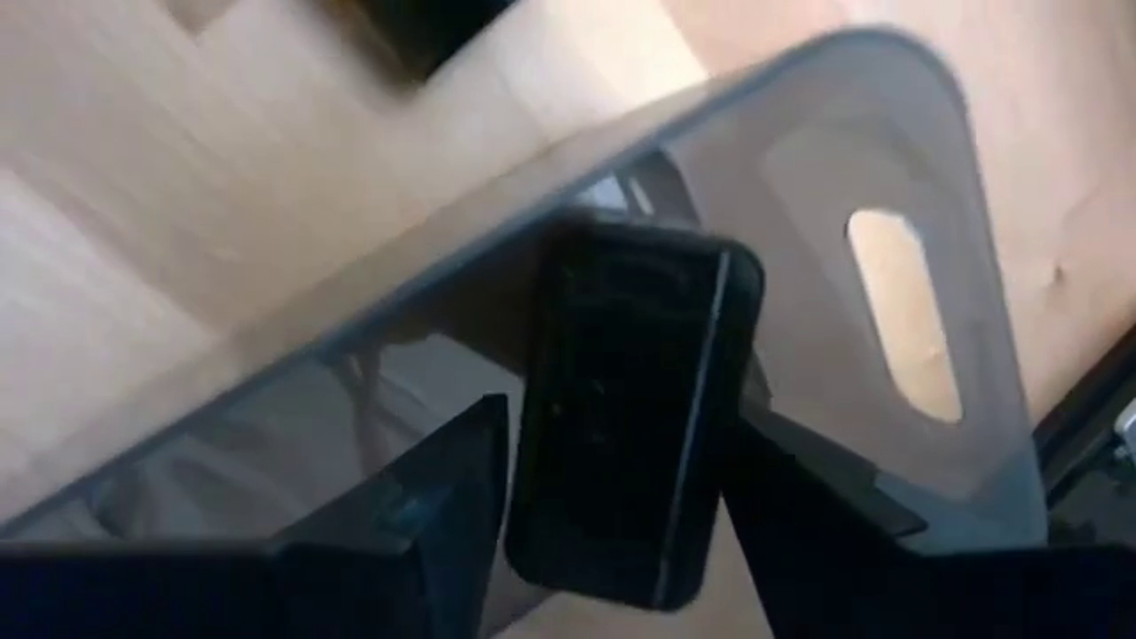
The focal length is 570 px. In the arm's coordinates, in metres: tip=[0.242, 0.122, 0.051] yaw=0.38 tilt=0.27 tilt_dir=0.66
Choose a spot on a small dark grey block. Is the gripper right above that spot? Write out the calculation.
Small dark grey block: pixel (632, 409)
Spot straight below the gripper: (624, 411)
Gap right in the image ~ -0.006 m
Gap up in the image ~ 0.011 m
Image right, in the arm's axes = (cos(yaw), sin(yaw)) = (cos(0.38), sin(0.38)) = (0.929, 0.371)
Image up, in the arm's axes = (-sin(yaw), cos(yaw)) = (-0.371, 0.929)
Move = gap right * image right + gap up * image up = -0.006 * (0.929, 0.371) + 0.011 * (-0.371, 0.929) = (-0.010, 0.008) m
Goal = tip + move = (0.242, 0.122) + (-0.010, 0.008) = (0.232, 0.130) m
Length of the move = sqrt((-0.010)**2 + 0.008**2) = 0.013 m
Lined up (within 0.02 m)? 0.013 < 0.02, so yes
